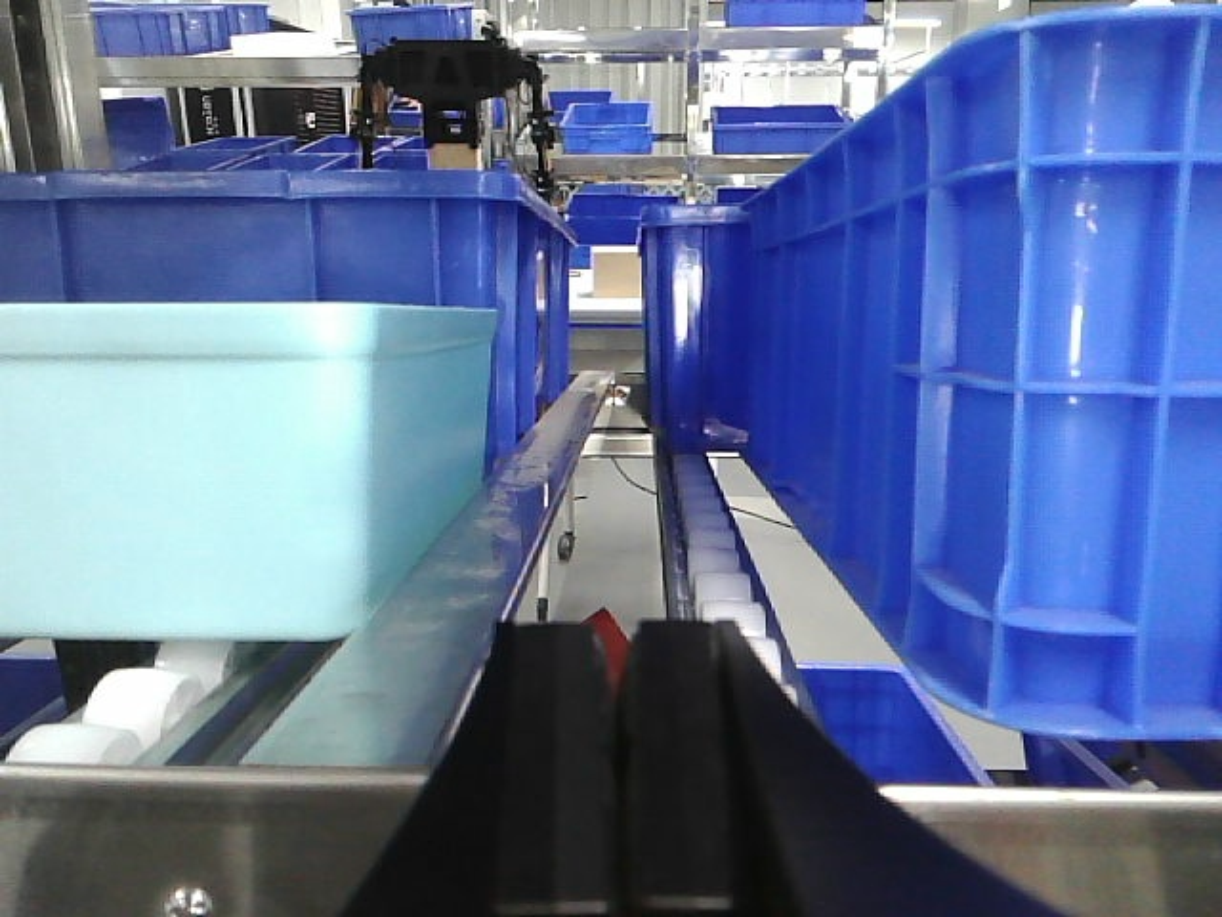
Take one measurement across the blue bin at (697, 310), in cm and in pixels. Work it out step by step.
Actual size ≈ 17.7 cm
Edge pixels: (694, 207), (703, 450)
Size in pixels = √((703 − 694)² + (450 − 207)²) = 243 px
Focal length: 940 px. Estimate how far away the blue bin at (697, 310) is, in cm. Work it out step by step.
Depth = focal length × actual size ÷ size in pixels = 940 × 17.7 ÷ 243 = 68.5 cm
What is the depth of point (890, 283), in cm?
30.1
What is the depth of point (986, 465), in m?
0.242
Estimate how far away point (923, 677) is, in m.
0.269
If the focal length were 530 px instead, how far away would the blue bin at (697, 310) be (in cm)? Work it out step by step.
Depth = focal length × actual size ÷ size in pixels = 530 × 17.7 ÷ 243 = 38.6 cm
